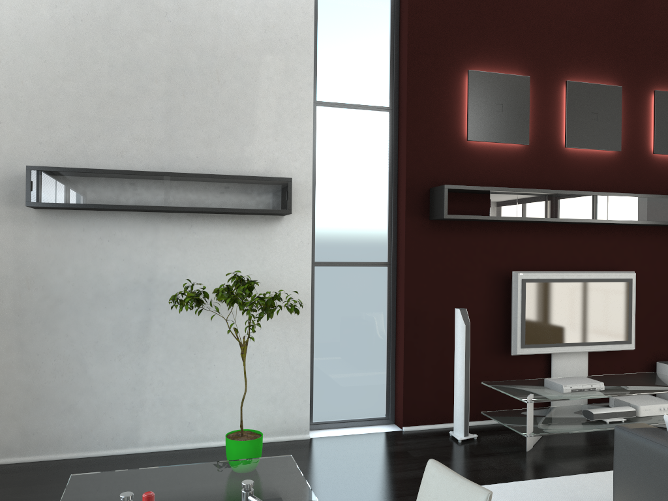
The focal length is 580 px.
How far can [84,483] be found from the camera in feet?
7.64

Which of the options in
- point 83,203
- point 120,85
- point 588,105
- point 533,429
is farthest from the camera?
point 588,105

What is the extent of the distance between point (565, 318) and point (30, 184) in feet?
16.0

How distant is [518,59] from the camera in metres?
5.75

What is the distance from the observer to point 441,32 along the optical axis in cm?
552

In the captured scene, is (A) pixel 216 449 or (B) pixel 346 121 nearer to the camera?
(A) pixel 216 449

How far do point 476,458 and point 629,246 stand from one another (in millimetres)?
2994

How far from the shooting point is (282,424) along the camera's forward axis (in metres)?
5.11

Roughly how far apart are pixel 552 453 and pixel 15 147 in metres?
5.01

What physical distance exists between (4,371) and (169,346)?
1241 mm

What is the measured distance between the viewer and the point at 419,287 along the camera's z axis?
215 inches

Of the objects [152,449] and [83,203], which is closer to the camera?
[83,203]

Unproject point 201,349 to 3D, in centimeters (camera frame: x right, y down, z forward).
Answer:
(-112, 84, 491)

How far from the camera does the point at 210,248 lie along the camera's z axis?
492 cm

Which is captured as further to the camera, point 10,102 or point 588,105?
point 588,105

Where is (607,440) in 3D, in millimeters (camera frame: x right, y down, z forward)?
(2467, 1708, 5214)

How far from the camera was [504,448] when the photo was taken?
496 centimetres

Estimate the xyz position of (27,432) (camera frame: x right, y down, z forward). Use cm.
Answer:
(-241, 143, 454)

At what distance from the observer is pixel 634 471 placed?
327cm

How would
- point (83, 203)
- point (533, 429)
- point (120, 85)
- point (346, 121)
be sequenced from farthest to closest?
1. point (346, 121)
2. point (533, 429)
3. point (120, 85)
4. point (83, 203)

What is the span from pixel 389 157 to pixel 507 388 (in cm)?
243

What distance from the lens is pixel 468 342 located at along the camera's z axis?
517cm

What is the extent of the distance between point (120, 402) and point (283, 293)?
1.60 meters
